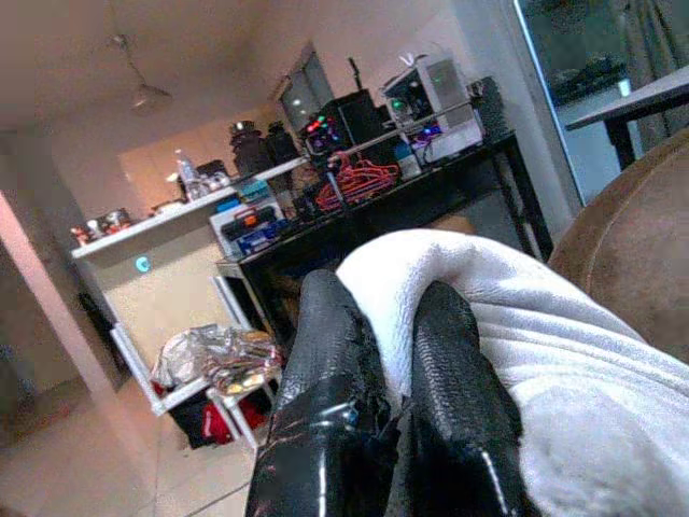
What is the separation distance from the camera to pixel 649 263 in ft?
1.728

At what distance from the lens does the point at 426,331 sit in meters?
0.071

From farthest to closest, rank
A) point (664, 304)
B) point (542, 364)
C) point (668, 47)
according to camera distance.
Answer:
point (668, 47), point (664, 304), point (542, 364)

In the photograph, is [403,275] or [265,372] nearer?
[403,275]

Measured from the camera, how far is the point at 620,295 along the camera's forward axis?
0.531 metres

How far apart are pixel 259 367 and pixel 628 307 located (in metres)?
1.296

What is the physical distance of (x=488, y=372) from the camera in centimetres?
6.6

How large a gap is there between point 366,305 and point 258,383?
1.581 meters

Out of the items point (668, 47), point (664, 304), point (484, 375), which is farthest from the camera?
point (668, 47)

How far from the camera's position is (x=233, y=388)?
5.154 feet

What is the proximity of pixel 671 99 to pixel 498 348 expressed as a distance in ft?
3.132

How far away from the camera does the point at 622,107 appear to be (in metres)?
0.872

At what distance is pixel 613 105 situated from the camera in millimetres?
920

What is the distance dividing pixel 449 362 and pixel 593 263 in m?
0.571

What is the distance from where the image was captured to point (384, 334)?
7.0 centimetres

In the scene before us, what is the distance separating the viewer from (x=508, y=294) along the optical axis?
4.33 inches

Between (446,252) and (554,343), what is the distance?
0.037 meters

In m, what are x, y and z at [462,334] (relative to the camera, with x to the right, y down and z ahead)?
(0.019, 0.013, 0.072)

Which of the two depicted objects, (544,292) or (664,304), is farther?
(664,304)

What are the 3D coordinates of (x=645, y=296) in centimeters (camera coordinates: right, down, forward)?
(36.0, 5.1, 52.3)

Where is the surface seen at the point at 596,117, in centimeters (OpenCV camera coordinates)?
(52.4, -28.5, 90.8)

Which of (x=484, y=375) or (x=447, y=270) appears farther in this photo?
(x=447, y=270)
